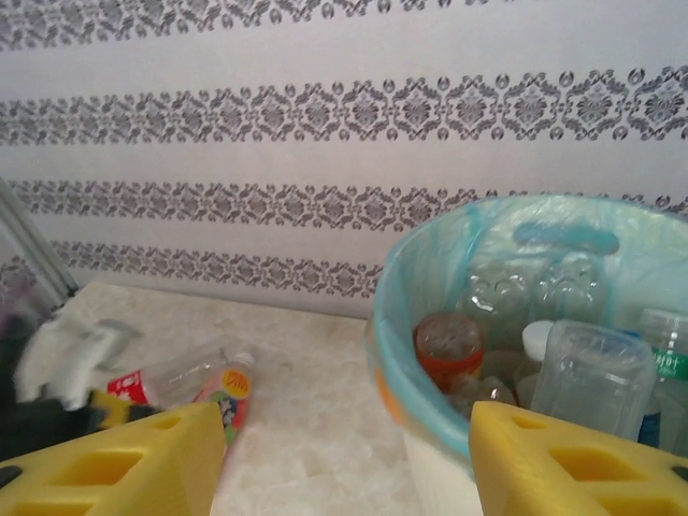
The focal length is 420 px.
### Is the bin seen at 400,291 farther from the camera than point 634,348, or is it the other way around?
The bin seen at 400,291

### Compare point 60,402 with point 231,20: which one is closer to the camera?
Point 60,402

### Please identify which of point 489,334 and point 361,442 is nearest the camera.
Point 489,334

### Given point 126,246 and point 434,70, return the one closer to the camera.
Point 434,70

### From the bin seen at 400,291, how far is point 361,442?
~29.4 centimeters

